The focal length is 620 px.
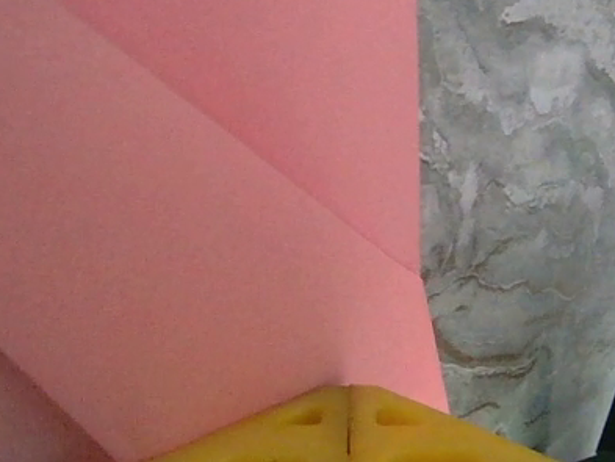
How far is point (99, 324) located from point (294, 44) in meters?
0.038

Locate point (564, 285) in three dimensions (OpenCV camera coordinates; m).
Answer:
(0.067, 0.014, 0.158)

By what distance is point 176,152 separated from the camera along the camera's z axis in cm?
6.3

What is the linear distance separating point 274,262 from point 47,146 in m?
0.030

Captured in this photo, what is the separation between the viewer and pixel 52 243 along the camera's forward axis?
0.058 meters

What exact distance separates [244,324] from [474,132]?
0.063 metres

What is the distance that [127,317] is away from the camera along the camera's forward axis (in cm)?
6.5

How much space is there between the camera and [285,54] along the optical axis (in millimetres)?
72

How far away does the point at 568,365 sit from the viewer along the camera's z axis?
0.173 metres

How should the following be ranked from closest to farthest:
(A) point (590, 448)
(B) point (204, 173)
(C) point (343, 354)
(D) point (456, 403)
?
(B) point (204, 173)
(C) point (343, 354)
(D) point (456, 403)
(A) point (590, 448)

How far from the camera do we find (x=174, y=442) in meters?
0.073

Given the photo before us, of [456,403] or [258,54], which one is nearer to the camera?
[258,54]

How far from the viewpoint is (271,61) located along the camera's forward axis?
0.071 metres

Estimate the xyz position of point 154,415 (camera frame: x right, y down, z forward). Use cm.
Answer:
(-1.7, 2.0, 7.0)

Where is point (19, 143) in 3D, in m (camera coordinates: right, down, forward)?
(-0.025, -0.008, 0.054)

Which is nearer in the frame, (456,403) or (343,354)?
(343,354)

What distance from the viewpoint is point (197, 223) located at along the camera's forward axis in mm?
67

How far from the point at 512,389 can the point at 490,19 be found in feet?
0.296

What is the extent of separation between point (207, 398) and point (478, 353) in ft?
0.260

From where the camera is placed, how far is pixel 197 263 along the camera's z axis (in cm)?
6.9

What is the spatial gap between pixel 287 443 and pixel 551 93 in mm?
97

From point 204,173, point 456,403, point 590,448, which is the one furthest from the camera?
point 590,448

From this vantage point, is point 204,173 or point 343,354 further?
point 343,354
